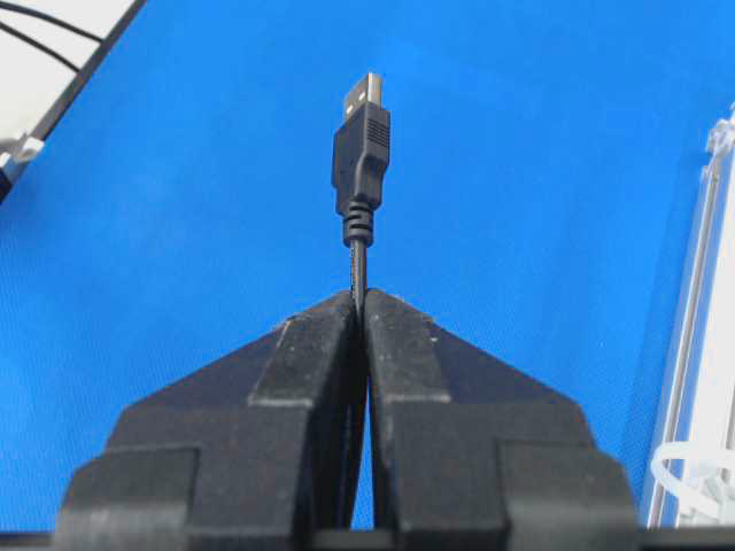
Between the surface at (x=657, y=388) and the surface at (x=511, y=48), which is nearer the lens?
surface at (x=657, y=388)

what is distance of the surface at (x=588, y=74) to the camera
I need it in centimetres. Digits only.
33.3

Is it the surface at (x=363, y=229) or the surface at (x=442, y=318) that's closer to the camera?
surface at (x=363, y=229)

